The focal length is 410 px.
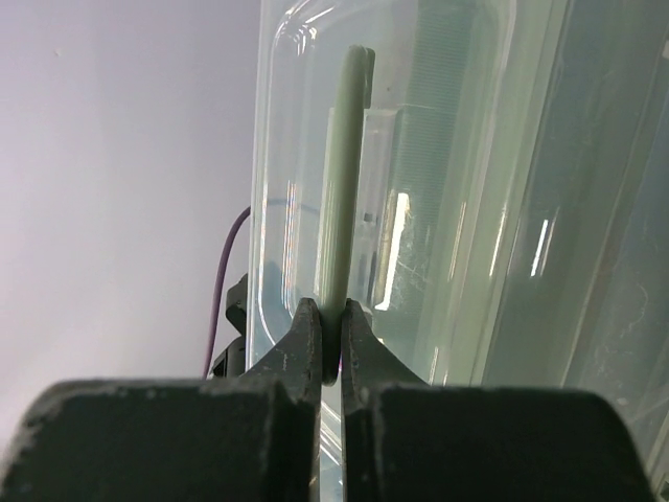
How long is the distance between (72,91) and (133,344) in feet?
1.48

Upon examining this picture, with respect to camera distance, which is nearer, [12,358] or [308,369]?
[308,369]

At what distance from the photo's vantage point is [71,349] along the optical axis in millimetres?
758

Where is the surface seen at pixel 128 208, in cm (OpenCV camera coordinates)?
(-35.8, -8.0, 69.3)

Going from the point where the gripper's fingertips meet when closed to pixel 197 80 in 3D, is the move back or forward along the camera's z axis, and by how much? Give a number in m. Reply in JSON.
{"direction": "forward", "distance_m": 0.499}

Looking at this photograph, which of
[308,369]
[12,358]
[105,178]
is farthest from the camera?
[12,358]

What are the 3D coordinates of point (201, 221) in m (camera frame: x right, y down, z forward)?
(-0.244, -0.061, 0.726)

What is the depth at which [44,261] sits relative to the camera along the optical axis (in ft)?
2.28

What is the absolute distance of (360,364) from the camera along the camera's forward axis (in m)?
0.09

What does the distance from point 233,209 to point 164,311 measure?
23.7cm

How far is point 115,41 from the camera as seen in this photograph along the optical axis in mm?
607

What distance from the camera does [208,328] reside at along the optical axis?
0.80 metres

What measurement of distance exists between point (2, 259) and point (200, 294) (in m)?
0.32

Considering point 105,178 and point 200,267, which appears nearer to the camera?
point 105,178

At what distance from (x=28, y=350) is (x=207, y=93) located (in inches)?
22.43

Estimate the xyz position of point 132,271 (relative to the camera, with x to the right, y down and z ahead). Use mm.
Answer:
(-371, 29, 731)

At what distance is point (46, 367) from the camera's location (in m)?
0.76

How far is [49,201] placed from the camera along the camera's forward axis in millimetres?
663

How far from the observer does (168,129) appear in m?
0.66

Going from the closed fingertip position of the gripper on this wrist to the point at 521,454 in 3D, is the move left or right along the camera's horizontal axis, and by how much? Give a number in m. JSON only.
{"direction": "right", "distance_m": 0.016}

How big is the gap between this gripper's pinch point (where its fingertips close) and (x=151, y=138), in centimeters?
63.3

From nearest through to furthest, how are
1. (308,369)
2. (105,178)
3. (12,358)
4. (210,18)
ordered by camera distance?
(308,369) < (210,18) < (105,178) < (12,358)

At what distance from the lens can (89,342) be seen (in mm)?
761

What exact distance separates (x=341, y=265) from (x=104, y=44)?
673mm

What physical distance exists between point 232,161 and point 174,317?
12.51 inches

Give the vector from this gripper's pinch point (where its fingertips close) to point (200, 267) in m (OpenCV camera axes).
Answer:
(-0.253, 0.002, 0.605)
